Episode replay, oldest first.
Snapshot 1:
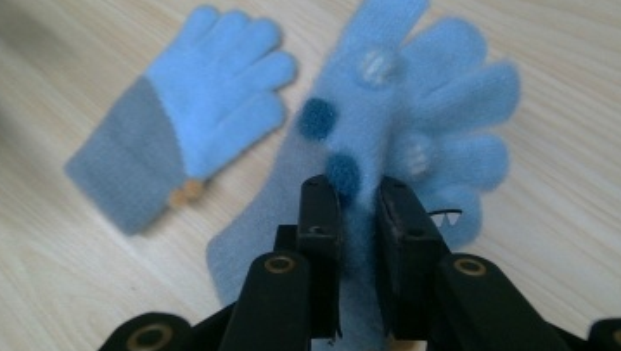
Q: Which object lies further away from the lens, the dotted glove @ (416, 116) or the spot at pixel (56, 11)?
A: It would be the spot at pixel (56, 11).
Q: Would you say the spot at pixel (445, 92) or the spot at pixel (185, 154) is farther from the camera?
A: The spot at pixel (185, 154) is further.
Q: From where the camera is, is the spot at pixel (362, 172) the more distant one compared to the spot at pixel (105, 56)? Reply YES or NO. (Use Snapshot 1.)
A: NO
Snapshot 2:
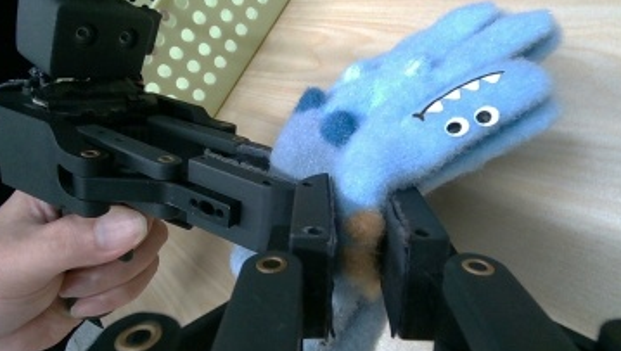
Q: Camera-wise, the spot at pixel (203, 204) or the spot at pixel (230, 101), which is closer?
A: Going with the spot at pixel (203, 204).
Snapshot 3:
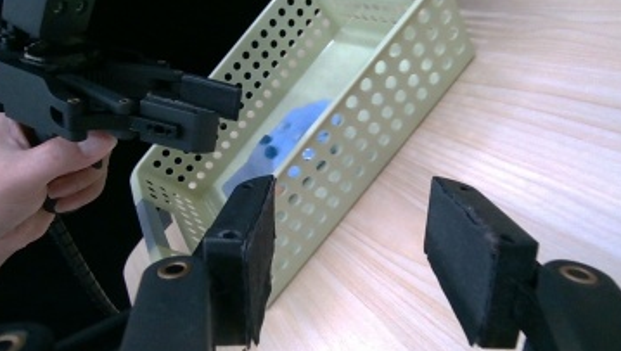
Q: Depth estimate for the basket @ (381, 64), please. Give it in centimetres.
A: Close to 25.4 centimeters.
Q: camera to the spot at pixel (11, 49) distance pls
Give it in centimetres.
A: Looks like 20.6 centimeters.
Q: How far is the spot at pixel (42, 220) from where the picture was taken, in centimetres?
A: 26.6 centimeters, roughly.
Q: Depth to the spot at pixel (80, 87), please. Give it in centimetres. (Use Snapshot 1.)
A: Roughly 22.5 centimeters from the viewpoint.
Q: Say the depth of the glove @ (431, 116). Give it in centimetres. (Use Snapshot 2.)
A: Estimated at 9.1 centimeters.
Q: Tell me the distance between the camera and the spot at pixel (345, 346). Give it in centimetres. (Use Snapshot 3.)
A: 24.1 centimeters or so.
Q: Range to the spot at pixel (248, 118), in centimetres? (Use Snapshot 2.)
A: It's 27.6 centimeters away.
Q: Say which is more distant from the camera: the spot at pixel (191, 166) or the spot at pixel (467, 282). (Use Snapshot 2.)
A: Probably the spot at pixel (191, 166).
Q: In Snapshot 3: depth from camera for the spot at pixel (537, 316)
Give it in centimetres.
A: 6.6 centimeters.
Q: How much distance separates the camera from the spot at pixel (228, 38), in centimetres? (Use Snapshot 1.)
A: 21.5 centimeters from the camera.
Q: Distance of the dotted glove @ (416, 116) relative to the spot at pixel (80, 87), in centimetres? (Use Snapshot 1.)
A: Close to 21.2 centimeters.
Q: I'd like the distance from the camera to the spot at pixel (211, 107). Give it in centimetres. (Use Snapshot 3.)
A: Estimated at 26.1 centimeters.
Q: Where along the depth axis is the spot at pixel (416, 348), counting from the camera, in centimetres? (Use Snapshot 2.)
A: About 14.1 centimeters from the camera.
